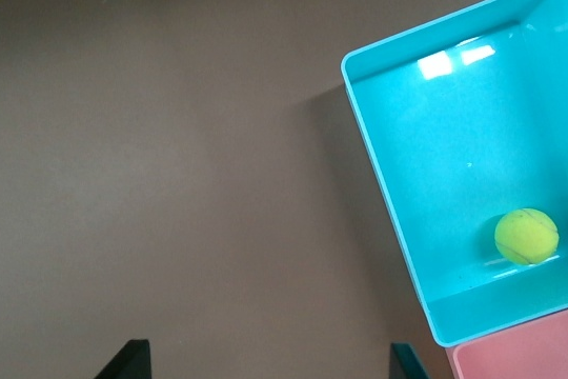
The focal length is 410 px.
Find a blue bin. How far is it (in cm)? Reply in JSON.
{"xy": [485, 106], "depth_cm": 49.8}
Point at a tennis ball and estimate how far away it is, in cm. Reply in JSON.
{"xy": [525, 234], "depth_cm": 45.4}
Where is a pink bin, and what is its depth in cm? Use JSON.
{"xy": [563, 365], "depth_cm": 52.3}
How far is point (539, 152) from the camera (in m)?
0.500
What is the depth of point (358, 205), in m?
0.517
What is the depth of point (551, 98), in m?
0.477
